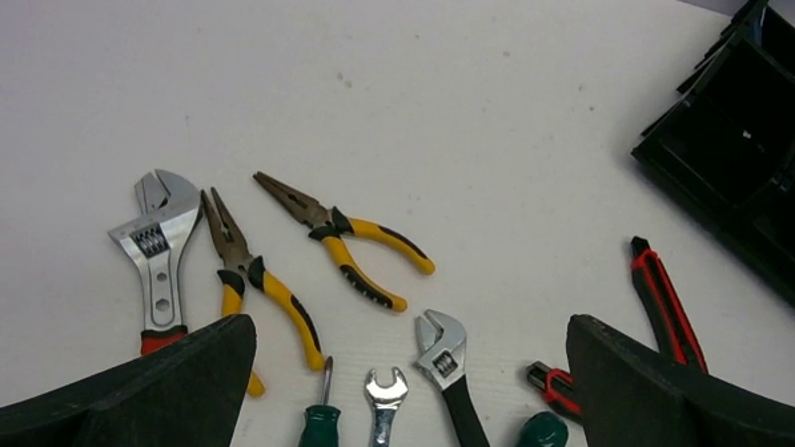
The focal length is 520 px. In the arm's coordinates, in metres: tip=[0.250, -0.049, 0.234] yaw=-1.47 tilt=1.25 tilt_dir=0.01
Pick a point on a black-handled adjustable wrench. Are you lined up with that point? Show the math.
Black-handled adjustable wrench: at (466, 441)
Going straight down, the gripper lands at: (333, 404)
Offset right in the picture ≈ 0.099 m
Offset up in the picture ≈ -0.024 m
Picture right, in the arm's axes = (cos(yaw), sin(yaw)) = (cos(-1.47), sin(-1.47)) = (0.101, -0.995)
Picture up, in the arm's axes = (-sin(yaw), cos(yaw)) = (0.995, 0.101)
Move = offset right × picture right + offset up × picture up = 0.099 × (0.101, -0.995) + (-0.024) × (0.995, 0.101) = (-0.014, -0.101) m
Goal = tip + move = (0.250, -0.049) + (-0.014, -0.101) = (0.236, -0.150) m
Distance to move = √((-0.014)² + (-0.101)²) = 0.102 m
Lined up (within 0.02 m)? 0.102 ≥ 0.02, so no
